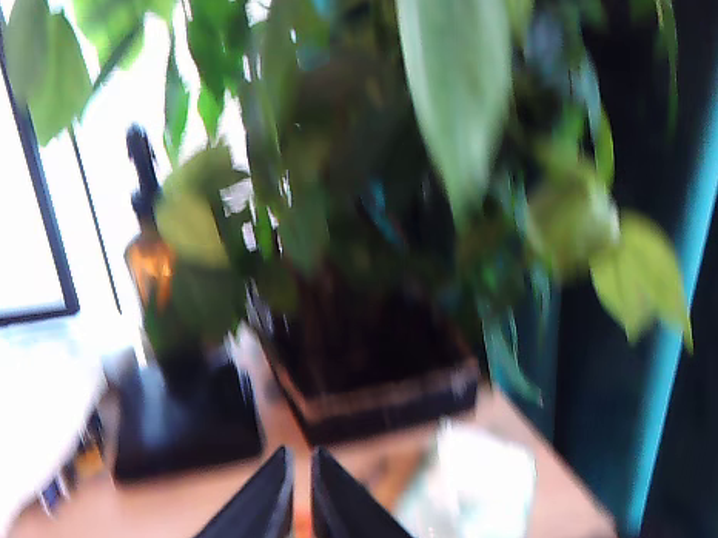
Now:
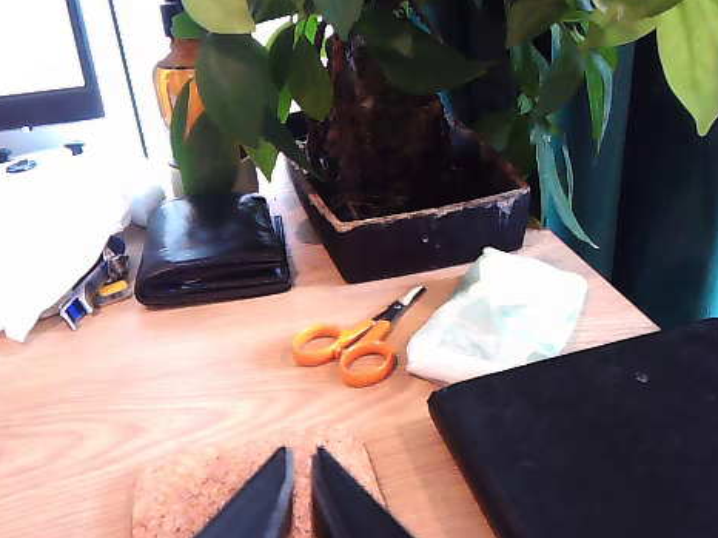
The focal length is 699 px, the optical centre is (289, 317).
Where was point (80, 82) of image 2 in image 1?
[60, 294]
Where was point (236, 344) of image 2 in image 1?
hidden
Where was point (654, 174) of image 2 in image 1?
[588, 316]
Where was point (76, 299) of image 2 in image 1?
[53, 482]
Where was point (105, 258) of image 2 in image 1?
[81, 435]
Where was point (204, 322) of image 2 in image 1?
[180, 508]
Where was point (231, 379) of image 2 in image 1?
out of view
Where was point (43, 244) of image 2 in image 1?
[21, 430]
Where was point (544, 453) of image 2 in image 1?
out of view
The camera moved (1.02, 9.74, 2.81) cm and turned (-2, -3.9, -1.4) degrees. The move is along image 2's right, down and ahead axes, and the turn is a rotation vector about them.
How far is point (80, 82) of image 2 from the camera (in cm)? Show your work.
Same point in image 1: (60, 294)
Lens distortion: small
Corrected for the turn = (60, 294) rotated by (2, 3.9, 1.4) degrees = (112, 265)
Parallax in y = 265 − 82 = 183 px
Pixels from centre = 265 − 317 = -52 px
Depth = (focal length × move down − pixels from centre × move ahead) ÷ parallax = (699 × 9.74 − (-52) × 2.81) ÷ 183 = (6808.26 − (-146.12)) ÷ 183 = 6954.38 ÷ 183 = 38.0 cm
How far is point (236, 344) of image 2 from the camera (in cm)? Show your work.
Same point in image 1: hidden, so can't triangulate
Estimated depth ≈ 38.6 cm
